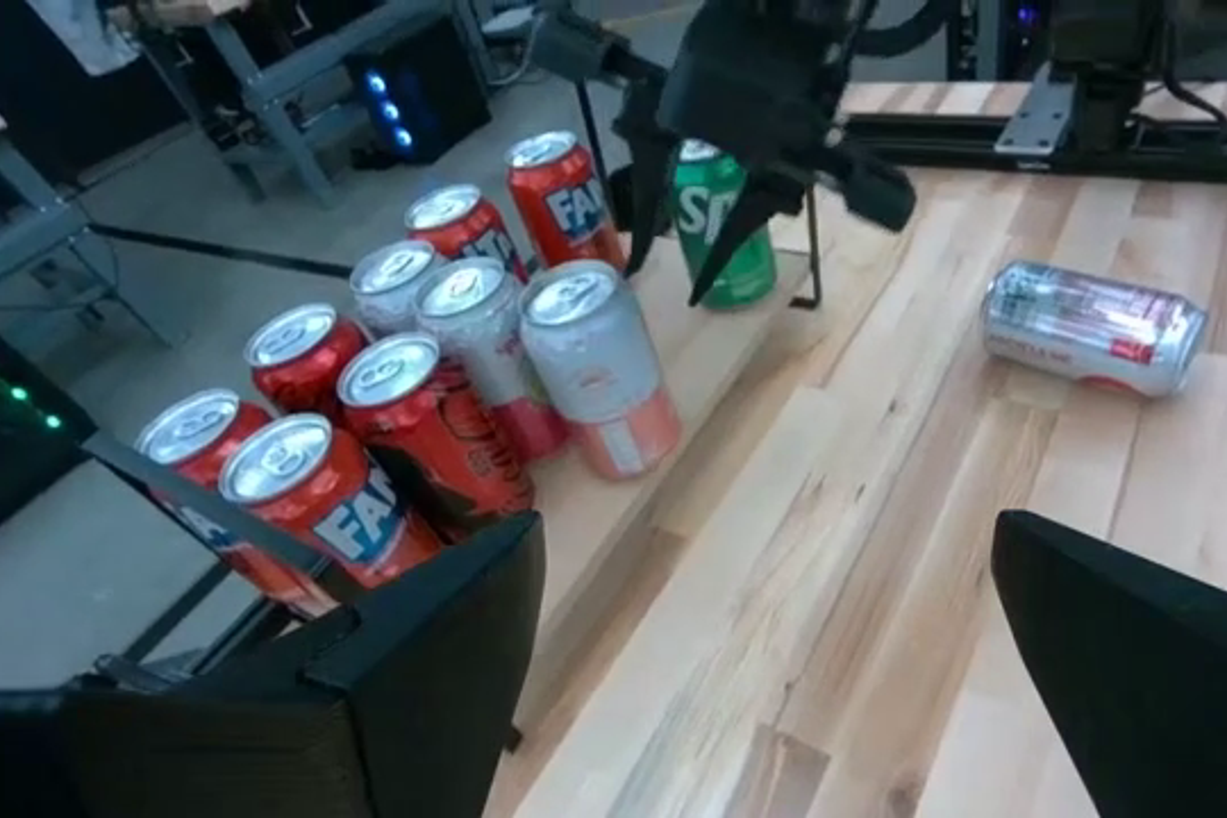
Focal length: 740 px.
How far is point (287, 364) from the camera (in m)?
0.399
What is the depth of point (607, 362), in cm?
39.0
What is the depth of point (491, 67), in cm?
343.7
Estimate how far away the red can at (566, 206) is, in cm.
53.5
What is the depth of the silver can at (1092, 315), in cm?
45.8
